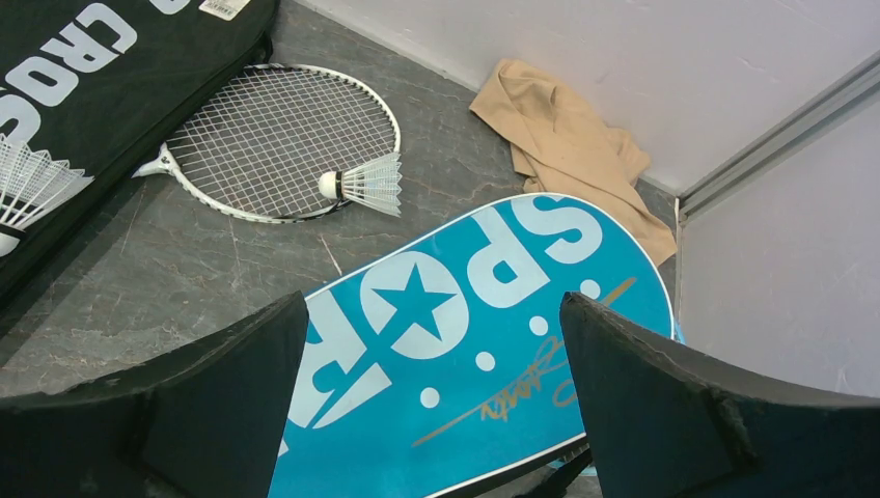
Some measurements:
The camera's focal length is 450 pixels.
**Question:** Would cropping away the right half of this picture keep the racket at (295, 123) in view?
**Answer:** yes

**Question:** With respect to the racket at (295, 123), does a leftward slide of the gripper in the camera image move it away from it or toward it?
**Answer:** toward it

